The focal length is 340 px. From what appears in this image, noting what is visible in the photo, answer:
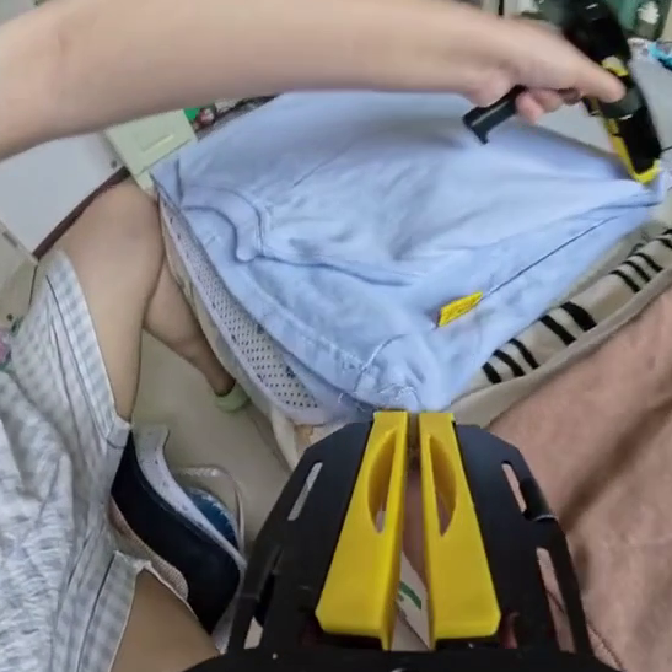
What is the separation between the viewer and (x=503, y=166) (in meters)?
0.32

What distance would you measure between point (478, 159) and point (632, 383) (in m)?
0.28

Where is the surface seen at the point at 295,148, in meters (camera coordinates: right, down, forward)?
(-0.060, -0.248, 0.435)

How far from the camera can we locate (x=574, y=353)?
20.8 cm

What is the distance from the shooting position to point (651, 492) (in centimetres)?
12.9

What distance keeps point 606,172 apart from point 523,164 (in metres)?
0.10

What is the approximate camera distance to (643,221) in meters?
0.28

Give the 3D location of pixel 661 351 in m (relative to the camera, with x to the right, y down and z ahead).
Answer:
(0.221, -0.003, 0.170)

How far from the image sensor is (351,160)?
380 millimetres

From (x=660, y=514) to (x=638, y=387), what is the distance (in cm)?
8.5

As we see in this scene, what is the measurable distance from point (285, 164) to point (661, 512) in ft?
1.61

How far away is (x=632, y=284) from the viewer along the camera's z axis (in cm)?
22.7

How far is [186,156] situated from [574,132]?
55.4 cm

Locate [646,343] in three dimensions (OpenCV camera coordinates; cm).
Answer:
(21.0, -0.8, 17.6)

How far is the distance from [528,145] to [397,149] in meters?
0.15

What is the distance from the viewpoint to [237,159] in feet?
1.49

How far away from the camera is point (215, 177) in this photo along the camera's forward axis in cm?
43.4

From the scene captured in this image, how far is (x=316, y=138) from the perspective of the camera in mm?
440
